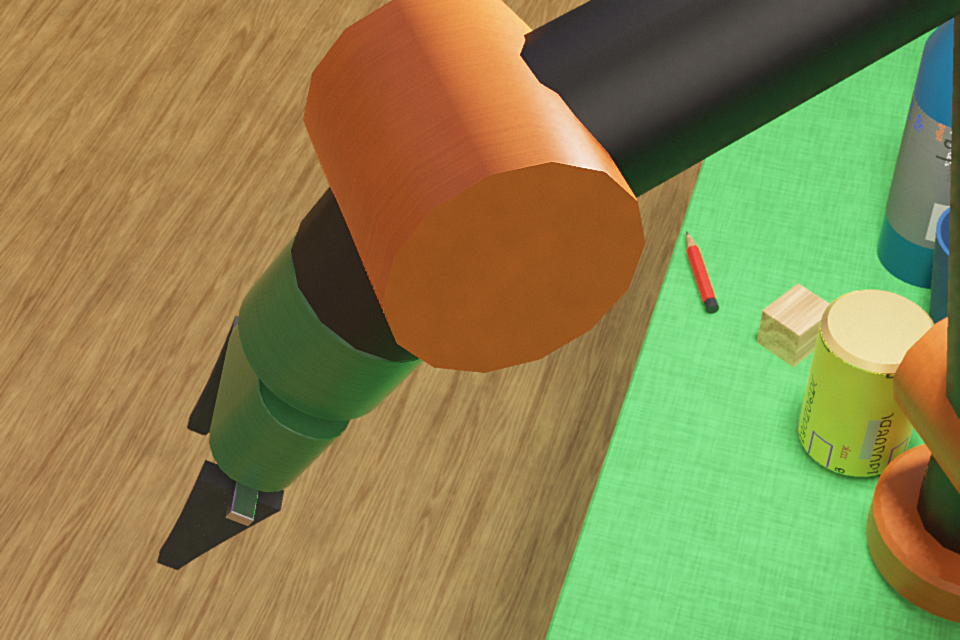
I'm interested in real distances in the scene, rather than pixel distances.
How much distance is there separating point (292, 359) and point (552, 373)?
4.980ft

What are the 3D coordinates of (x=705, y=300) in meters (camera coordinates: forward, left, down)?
(1.231, -0.165, -0.014)

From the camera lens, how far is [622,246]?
597 mm

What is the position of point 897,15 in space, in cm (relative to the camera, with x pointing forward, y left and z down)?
(64.6, -16.1, -11.7)

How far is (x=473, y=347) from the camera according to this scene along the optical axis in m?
0.608

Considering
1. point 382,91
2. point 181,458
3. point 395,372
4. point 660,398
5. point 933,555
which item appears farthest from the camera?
point 181,458

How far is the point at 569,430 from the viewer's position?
2.101 meters

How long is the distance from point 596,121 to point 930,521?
541 millimetres

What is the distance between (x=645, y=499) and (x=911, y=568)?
17.8 cm

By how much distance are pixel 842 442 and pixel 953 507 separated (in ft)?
0.341

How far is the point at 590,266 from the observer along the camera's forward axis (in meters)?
0.599

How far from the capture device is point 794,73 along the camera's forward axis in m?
0.632

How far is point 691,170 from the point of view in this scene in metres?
2.453

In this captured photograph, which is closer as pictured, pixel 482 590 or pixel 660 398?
pixel 660 398

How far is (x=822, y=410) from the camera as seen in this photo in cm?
109.8

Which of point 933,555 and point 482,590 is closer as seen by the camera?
point 933,555

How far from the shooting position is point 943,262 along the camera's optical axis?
115.8 cm

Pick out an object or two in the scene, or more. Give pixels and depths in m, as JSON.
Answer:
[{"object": "block", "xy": [792, 325], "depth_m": 1.179}, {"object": "pencil", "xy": [701, 276], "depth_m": 1.246}]
